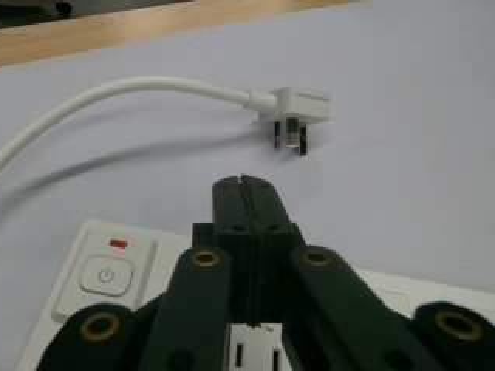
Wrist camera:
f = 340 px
Give me the width of the power switch at (105, 277), please. 0.018 m
which is nearer, the plug at (293, 107) or the power switch at (105, 277) the power switch
Calculate the distance from the power switch at (105, 277) to the plug at (293, 107). 0.134 m
